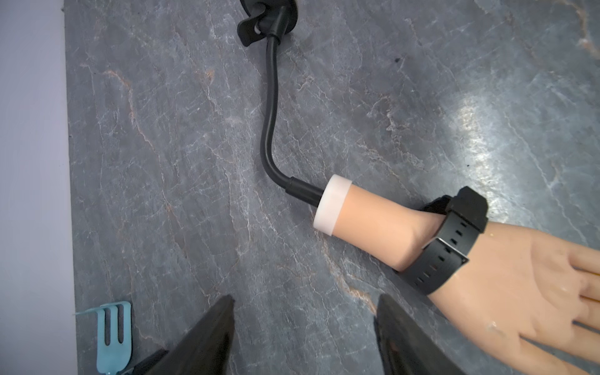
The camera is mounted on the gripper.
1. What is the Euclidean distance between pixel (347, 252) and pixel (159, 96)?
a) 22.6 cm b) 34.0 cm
b
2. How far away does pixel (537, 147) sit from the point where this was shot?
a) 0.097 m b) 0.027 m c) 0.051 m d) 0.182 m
d
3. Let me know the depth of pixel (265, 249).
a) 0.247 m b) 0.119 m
a
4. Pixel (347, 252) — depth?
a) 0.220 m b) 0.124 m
a
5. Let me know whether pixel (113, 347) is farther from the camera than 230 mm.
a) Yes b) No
a
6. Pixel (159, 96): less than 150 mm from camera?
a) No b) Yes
a
